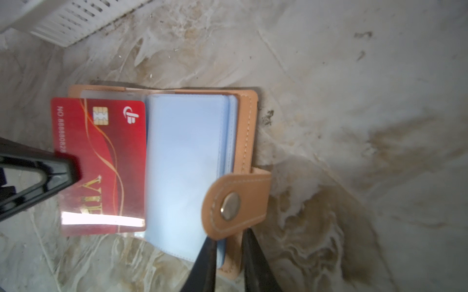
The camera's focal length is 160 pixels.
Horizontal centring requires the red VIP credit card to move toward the right.
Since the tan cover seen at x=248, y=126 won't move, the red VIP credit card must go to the right in the image to meet it.
